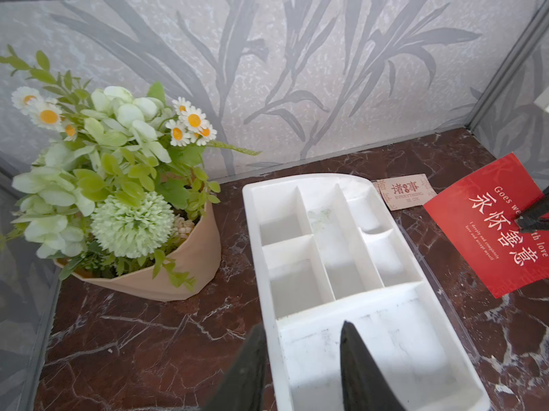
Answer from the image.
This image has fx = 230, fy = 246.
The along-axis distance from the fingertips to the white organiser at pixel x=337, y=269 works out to 14 cm.
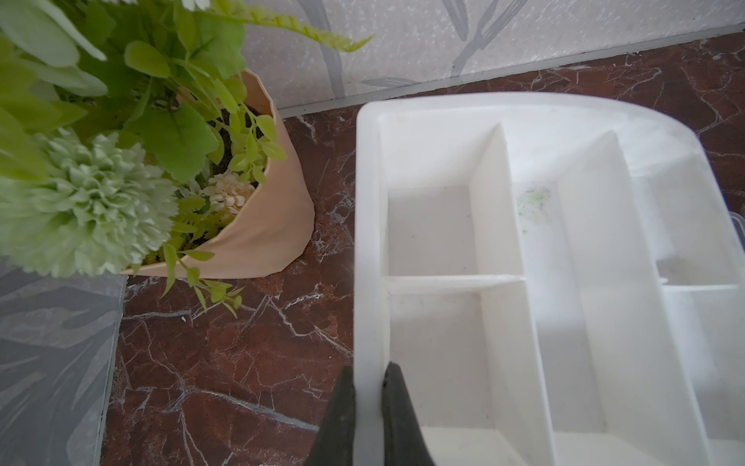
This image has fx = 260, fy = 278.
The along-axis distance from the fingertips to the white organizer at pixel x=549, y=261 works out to 7 cm.
